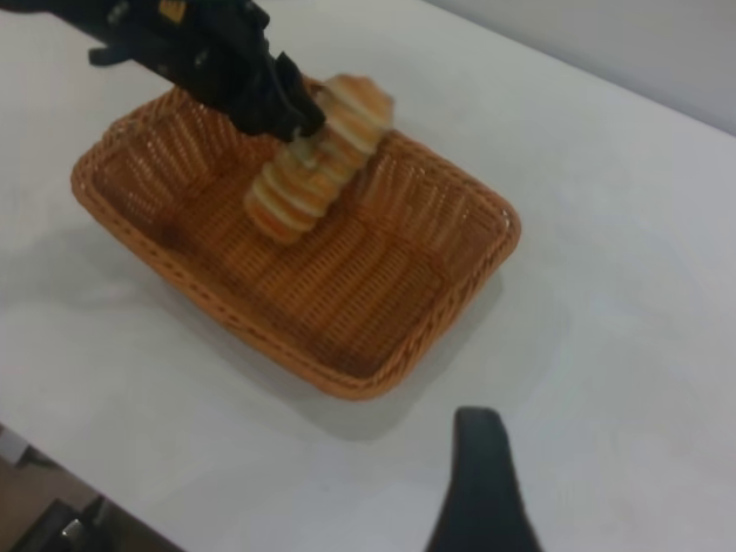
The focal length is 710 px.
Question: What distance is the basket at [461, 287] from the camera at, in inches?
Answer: Roughly 20 inches

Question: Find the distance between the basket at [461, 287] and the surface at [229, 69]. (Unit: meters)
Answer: Roughly 0.21 meters

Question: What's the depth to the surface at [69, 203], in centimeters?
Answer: Roughly 63 centimeters

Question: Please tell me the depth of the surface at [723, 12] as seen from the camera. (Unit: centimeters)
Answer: Roughly 63 centimeters

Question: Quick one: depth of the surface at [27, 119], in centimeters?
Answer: Roughly 67 centimeters

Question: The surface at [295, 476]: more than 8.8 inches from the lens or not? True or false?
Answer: True

